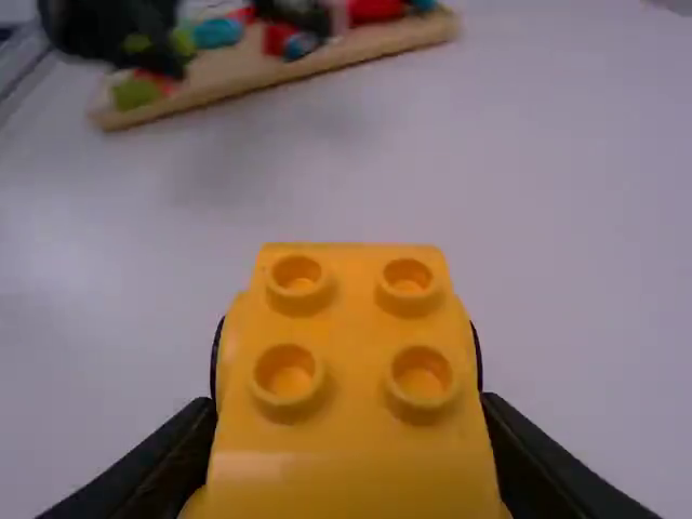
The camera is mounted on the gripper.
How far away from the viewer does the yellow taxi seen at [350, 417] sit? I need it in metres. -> About 0.066 metres from the camera.
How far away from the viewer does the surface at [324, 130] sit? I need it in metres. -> About 0.330 metres from the camera.
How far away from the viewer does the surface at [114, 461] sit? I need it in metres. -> About 0.172 metres from the camera.
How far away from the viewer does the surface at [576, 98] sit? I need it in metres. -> About 0.301 metres from the camera.
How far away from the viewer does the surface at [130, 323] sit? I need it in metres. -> About 0.223 metres from the camera.
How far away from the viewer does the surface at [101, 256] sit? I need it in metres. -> About 0.268 metres from the camera.
